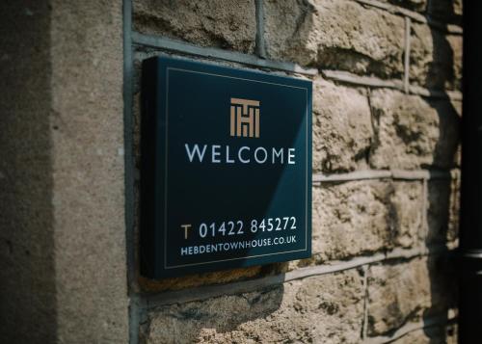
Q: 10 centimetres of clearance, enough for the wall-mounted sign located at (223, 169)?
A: No.
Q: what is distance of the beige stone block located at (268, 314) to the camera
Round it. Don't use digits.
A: One hundred eighteen centimetres.
